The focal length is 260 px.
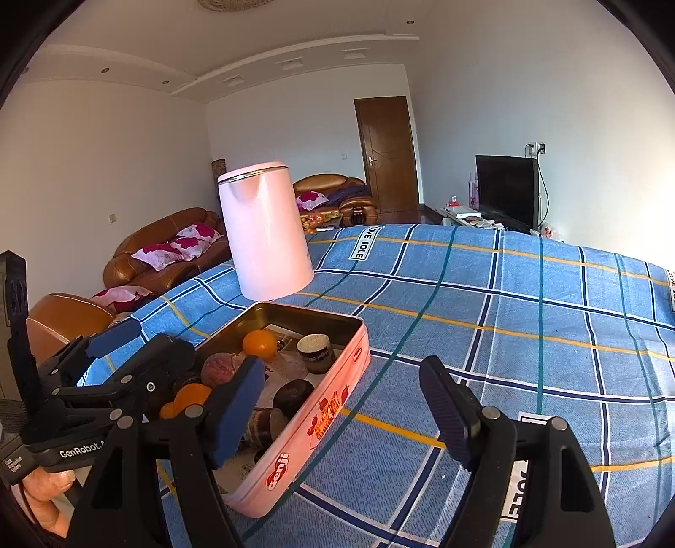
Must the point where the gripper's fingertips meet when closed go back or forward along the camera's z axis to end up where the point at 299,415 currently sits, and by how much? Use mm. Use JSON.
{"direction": "forward", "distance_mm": 30}

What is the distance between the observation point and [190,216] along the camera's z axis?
9.579 ft

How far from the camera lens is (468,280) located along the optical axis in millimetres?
347

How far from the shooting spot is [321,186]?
3.662 metres

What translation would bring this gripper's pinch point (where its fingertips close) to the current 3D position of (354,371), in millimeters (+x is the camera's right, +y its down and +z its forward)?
(11, 35, 92)

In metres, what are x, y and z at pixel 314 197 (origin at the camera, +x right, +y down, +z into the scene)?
(-0.363, -1.284, 3.427)

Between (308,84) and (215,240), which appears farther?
(308,84)

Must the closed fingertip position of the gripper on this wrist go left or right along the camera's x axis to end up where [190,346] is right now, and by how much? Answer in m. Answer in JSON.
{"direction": "left", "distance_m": 0.089}

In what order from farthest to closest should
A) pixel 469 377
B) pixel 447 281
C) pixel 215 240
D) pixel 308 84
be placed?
pixel 308 84 → pixel 215 240 → pixel 447 281 → pixel 469 377

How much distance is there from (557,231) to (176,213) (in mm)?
3826

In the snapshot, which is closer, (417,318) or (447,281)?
(417,318)

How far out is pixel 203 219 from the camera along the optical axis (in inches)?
122.53

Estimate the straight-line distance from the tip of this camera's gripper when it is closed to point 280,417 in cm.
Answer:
9.7

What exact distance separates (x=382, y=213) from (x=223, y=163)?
2943mm

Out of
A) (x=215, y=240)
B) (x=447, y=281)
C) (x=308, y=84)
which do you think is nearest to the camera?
(x=447, y=281)

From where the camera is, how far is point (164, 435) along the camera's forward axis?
61mm

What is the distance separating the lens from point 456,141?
7.700ft

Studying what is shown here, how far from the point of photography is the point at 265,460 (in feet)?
0.423

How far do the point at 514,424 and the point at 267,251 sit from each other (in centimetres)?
38.6

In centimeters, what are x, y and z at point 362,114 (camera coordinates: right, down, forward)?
(36.3, -292.6, 358.0)

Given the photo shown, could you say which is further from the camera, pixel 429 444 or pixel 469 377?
pixel 469 377

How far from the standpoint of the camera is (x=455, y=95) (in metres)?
1.965

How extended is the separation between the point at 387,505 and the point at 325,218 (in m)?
3.029

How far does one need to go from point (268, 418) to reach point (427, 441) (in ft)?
0.397

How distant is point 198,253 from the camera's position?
2316 mm

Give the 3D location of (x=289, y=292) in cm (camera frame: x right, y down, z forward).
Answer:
(-8.5, 0.3, 42.5)

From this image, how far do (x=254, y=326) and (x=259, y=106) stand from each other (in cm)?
461.1
